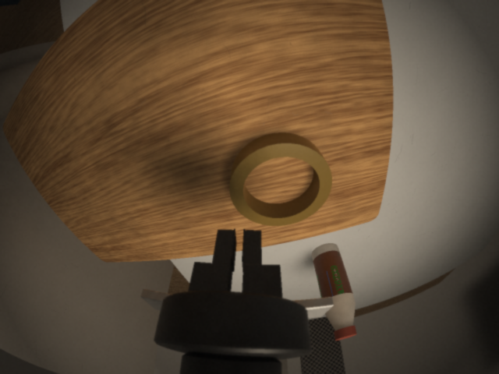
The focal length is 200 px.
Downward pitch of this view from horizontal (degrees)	52
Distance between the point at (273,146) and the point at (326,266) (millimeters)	205
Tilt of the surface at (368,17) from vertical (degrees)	90
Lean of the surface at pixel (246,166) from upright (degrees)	90
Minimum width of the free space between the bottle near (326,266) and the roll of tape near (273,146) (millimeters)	105
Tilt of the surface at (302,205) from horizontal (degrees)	89
